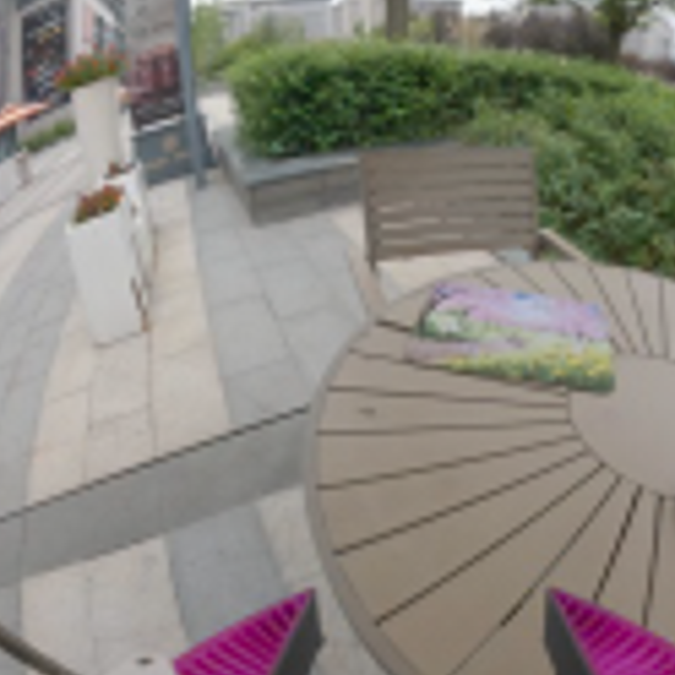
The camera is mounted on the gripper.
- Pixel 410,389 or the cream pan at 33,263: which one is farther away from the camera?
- No cream pan visible.
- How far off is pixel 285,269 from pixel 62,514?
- About 1.75 m.
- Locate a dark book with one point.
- Not in view.
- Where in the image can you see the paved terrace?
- 46,356
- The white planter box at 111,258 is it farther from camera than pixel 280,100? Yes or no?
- No.
